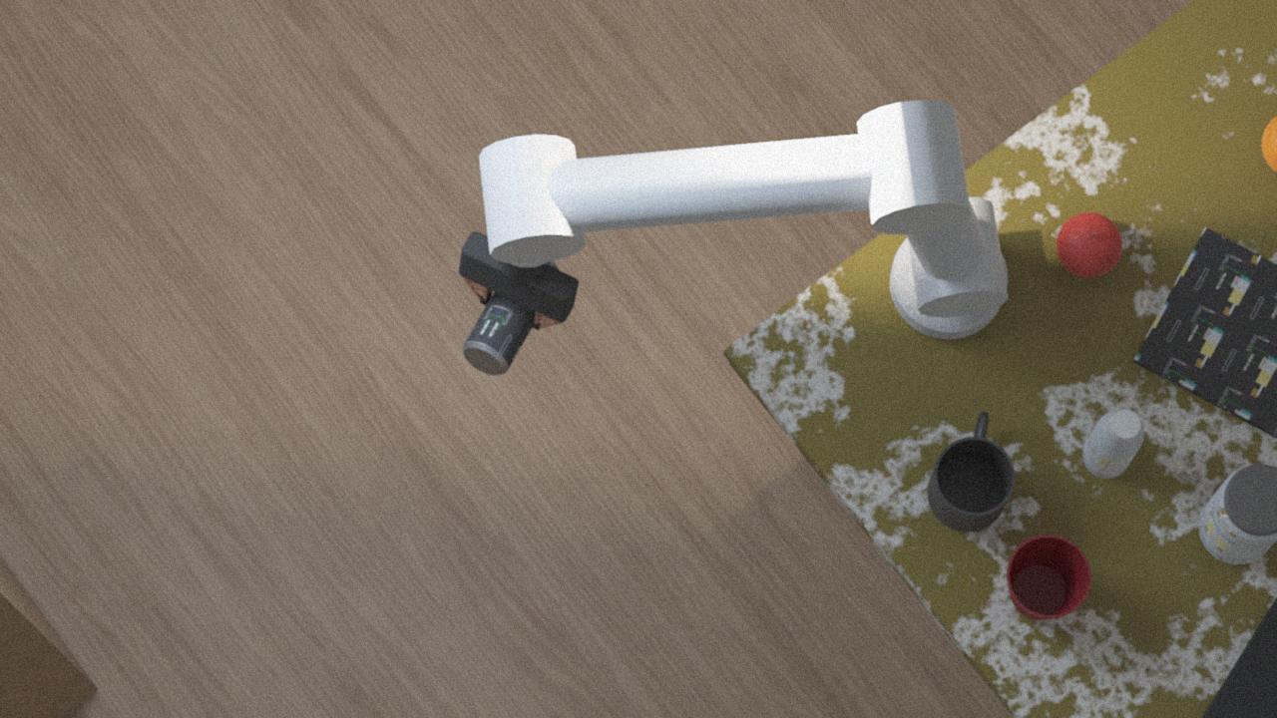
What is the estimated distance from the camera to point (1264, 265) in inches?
135.53

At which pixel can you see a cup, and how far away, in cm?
(1048, 577), 336.0 cm

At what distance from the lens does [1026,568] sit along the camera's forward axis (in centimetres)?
336.2

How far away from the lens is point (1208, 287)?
11.273 ft

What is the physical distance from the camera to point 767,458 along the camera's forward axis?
4079 mm

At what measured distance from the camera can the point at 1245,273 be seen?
344.0 cm

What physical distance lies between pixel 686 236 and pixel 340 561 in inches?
24.08

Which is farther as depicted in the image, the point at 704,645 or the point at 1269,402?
the point at 704,645

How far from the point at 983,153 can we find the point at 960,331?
32.55 inches

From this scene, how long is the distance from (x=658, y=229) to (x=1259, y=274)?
0.963 metres

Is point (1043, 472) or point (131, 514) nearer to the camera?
point (1043, 472)

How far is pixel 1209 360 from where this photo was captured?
3415mm

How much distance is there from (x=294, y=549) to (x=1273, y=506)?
4.427ft

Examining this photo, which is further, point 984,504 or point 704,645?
point 704,645

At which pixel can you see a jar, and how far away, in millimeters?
[1242, 516], 3229 millimeters

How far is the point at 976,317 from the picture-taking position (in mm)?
3400

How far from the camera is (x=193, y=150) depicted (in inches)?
164.71

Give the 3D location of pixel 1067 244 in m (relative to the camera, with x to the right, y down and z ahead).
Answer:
(0.454, -0.121, 3.401)

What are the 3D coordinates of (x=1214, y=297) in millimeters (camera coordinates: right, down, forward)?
(615, -66, 3433)
